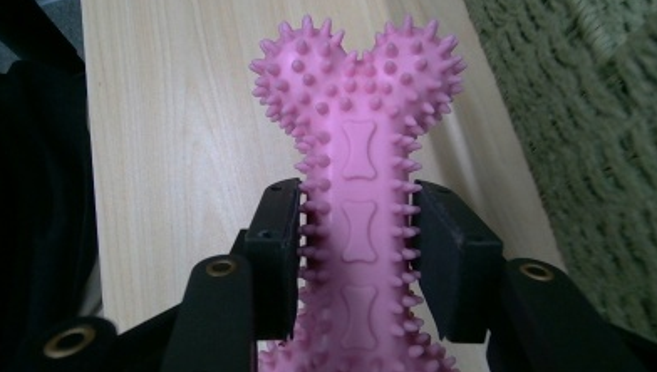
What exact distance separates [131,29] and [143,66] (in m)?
0.032

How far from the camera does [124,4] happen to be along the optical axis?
0.804 ft

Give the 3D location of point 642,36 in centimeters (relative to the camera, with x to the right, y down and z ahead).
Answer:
(9.5, -4.6, 11.2)

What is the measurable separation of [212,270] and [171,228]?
0.158 metres

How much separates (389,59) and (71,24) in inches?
56.60

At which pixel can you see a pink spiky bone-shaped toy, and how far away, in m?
(356, 198), 0.075 m

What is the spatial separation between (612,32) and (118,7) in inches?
11.01

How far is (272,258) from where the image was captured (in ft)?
0.218

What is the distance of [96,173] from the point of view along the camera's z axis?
21.8 centimetres

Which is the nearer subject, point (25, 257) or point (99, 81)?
point (99, 81)

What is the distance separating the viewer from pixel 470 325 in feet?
0.231

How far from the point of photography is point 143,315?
0.642 ft

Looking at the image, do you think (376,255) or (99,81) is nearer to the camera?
(376,255)

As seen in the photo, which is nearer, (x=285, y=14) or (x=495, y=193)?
(x=495, y=193)

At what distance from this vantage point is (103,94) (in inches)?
9.07

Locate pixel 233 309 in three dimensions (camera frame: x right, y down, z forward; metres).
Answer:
(-0.014, 0.018, 0.054)

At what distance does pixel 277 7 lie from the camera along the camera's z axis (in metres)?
0.230

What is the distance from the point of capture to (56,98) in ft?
1.058
